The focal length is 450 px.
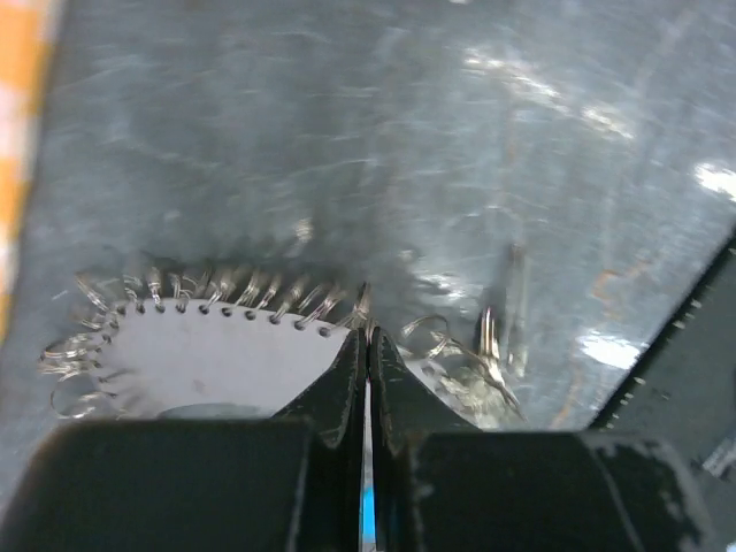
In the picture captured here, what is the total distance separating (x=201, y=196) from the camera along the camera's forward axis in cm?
17.7

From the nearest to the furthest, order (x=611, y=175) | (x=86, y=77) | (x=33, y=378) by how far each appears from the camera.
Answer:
(x=86, y=77), (x=611, y=175), (x=33, y=378)

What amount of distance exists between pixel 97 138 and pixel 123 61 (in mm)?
30

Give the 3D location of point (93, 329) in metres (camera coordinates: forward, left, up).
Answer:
(0.196, 0.123, -0.023)

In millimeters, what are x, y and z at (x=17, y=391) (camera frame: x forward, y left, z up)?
(206, 165, -53)

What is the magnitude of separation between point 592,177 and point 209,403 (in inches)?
7.55

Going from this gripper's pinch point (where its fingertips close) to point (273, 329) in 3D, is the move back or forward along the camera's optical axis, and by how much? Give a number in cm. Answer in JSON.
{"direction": "forward", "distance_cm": 4.4}

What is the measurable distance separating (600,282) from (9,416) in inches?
11.02

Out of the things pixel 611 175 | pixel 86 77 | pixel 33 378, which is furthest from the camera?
pixel 33 378

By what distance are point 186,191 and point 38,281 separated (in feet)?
0.252

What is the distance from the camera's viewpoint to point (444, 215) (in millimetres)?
184

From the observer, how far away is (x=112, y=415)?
0.210 meters

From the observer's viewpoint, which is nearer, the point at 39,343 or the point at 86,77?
the point at 86,77

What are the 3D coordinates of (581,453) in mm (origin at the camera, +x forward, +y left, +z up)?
(32, -15, -13)

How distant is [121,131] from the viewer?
0.167 m

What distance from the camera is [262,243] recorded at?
185 millimetres

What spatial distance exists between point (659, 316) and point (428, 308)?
10.8cm

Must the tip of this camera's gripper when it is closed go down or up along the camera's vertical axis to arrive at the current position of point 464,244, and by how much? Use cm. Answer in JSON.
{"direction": "up", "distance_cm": 3.2}

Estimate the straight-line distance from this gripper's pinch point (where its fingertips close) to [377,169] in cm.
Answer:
6.6

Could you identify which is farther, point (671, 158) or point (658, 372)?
point (658, 372)

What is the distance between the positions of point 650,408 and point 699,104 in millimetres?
143

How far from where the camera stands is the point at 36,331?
0.641ft

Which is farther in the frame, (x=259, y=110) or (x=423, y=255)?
(x=423, y=255)

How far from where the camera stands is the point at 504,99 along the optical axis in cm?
16.8

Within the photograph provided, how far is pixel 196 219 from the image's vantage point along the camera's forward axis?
0.180 metres

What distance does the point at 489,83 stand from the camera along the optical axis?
166 millimetres

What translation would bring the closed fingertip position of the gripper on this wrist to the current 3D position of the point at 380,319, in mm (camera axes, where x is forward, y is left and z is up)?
(50, -4, 0)
